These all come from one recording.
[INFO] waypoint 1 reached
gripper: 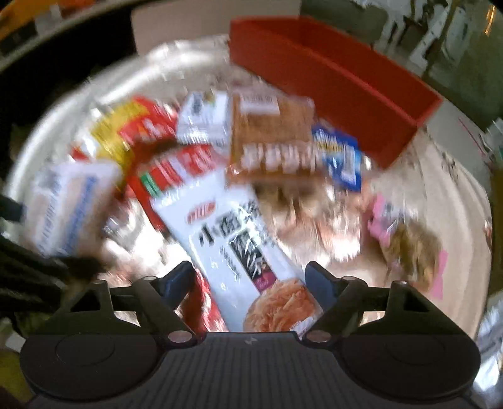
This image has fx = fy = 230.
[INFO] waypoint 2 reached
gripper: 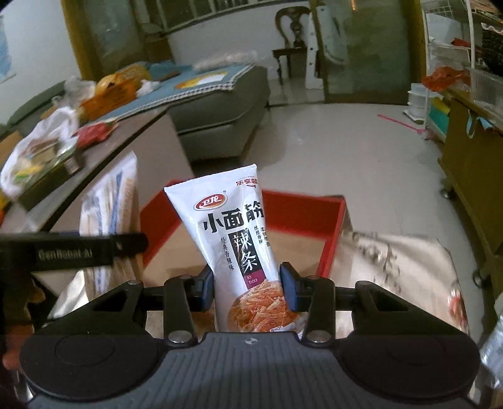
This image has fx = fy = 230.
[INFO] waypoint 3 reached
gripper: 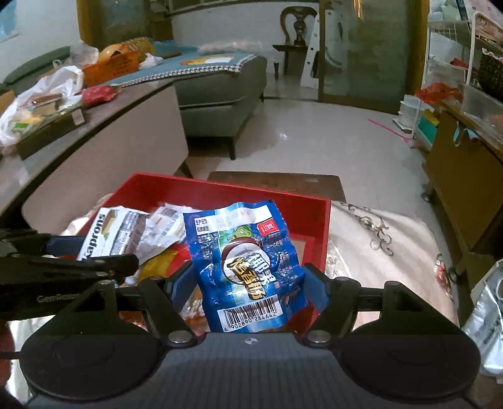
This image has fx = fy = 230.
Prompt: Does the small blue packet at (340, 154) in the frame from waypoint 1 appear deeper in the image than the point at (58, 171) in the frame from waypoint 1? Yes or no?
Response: yes

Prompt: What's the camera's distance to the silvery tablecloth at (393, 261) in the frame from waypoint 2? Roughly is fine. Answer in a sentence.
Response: That's 26 cm.

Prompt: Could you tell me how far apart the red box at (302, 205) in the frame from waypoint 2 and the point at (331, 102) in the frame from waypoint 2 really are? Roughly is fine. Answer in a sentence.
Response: I get 161 cm.

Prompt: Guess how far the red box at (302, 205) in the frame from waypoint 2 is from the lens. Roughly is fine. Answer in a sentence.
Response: I'd say 29 cm.

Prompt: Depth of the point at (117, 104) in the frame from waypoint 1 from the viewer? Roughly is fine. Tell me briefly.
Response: Estimated at 24 cm.

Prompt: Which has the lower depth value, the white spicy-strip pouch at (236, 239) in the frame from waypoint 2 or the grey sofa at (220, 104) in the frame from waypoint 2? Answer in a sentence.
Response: That's the white spicy-strip pouch.

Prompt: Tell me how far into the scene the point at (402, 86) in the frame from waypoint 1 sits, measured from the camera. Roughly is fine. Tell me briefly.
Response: Roughly 26 cm.

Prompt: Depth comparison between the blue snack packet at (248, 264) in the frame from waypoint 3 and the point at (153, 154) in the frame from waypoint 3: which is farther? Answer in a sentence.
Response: That's the point at (153, 154) in the frame from waypoint 3.

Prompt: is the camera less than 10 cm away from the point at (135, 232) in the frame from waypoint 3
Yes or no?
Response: no

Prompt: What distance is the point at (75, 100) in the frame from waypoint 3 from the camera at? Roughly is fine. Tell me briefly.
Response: Maybe 50 cm.

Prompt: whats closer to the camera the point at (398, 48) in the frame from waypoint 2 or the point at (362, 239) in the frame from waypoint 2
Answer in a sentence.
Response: The point at (362, 239) in the frame from waypoint 2 is nearer.

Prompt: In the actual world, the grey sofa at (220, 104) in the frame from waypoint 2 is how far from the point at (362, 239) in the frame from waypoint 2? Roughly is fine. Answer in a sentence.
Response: I get 67 cm.

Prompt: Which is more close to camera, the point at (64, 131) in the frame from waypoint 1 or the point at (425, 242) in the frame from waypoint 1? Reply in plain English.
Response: Should be the point at (425, 242) in the frame from waypoint 1.

